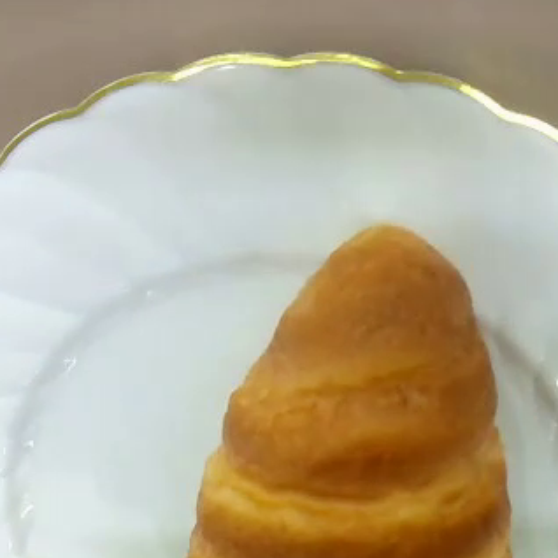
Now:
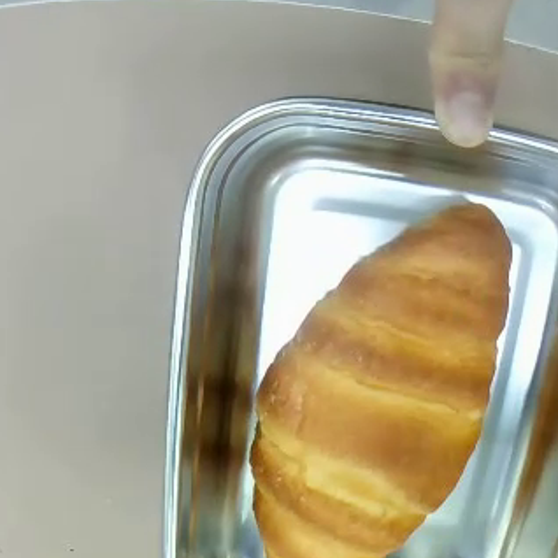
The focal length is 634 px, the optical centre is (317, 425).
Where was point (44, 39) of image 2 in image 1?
out of view
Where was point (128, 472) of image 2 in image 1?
out of view
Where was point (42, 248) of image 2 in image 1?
out of view
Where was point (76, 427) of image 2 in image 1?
out of view
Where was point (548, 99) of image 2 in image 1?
out of view
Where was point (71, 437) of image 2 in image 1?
out of view
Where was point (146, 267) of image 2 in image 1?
out of view
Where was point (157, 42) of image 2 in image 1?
out of view
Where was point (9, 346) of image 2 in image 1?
out of view
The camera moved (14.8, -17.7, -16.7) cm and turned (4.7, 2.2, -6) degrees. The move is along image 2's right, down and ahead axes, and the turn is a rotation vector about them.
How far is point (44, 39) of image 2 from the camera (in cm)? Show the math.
Same point in image 1: out of view, so can't triangulate
Estimated depth ≈ 18.0 cm
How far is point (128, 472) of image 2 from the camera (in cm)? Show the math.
Same point in image 1: out of view, so can't triangulate
Estimated depth ≈ 24.0 cm
